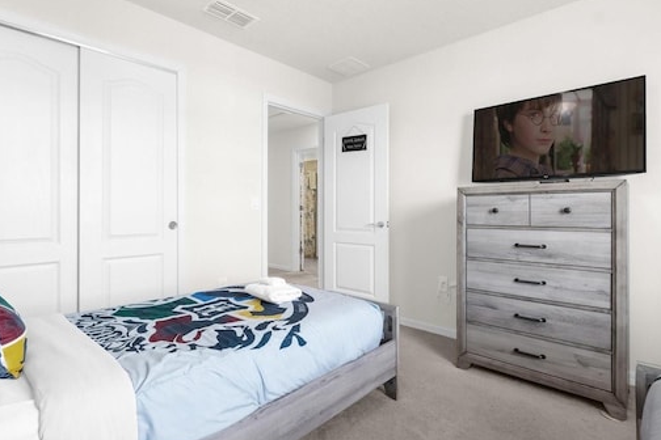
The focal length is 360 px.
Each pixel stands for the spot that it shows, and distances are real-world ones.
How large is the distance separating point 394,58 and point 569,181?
2042mm

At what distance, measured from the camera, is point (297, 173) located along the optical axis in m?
6.55

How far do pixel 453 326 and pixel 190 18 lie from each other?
11.3ft

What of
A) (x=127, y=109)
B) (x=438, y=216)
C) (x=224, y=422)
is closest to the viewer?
(x=224, y=422)

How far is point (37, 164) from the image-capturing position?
7.57 feet

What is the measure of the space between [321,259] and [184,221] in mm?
1683

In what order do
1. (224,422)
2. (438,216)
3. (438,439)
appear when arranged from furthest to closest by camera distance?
(438,216)
(438,439)
(224,422)

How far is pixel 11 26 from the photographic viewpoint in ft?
7.17

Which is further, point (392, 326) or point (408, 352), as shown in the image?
point (408, 352)

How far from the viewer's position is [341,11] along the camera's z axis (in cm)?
273

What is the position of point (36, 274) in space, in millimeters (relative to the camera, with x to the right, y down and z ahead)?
(-1875, 344, 2331)

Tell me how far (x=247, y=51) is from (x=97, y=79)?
4.48 ft

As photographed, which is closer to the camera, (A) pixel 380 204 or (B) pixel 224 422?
(B) pixel 224 422

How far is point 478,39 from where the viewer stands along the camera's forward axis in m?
3.09

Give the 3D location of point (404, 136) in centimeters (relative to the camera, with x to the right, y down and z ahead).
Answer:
(75, -85, 363)

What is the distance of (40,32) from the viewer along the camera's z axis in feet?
7.43

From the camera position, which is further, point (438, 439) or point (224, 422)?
point (438, 439)

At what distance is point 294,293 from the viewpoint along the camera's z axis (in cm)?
217

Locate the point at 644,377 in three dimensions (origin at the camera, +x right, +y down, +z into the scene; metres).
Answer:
(1.16, 0.58, 1.36)

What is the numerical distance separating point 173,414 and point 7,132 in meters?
2.10

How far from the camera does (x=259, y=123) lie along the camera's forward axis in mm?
3513

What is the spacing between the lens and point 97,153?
8.39 feet

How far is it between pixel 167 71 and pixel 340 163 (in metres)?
1.87
